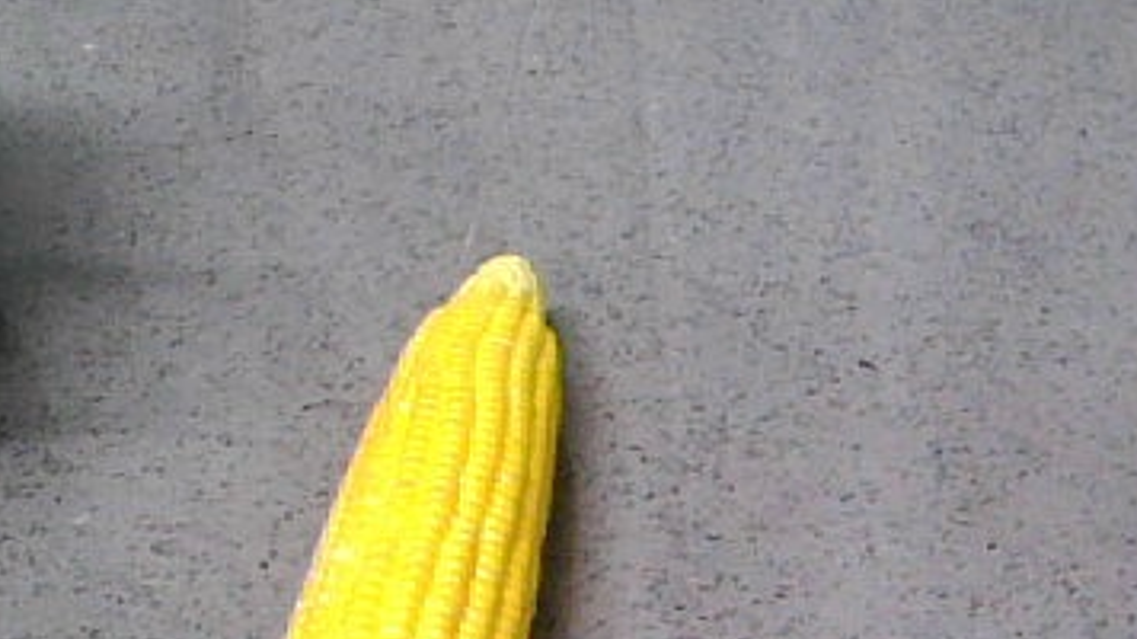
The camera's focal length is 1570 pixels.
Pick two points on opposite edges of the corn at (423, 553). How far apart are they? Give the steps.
True size ≈ 4.9 cm
Opposite edges: (326, 521), (535, 591)
Size in the image = √((535 − 326)² + (591 − 521)²) = 220 px
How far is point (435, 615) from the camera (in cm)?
32.8
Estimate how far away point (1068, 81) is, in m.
0.547
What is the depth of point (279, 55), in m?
0.567
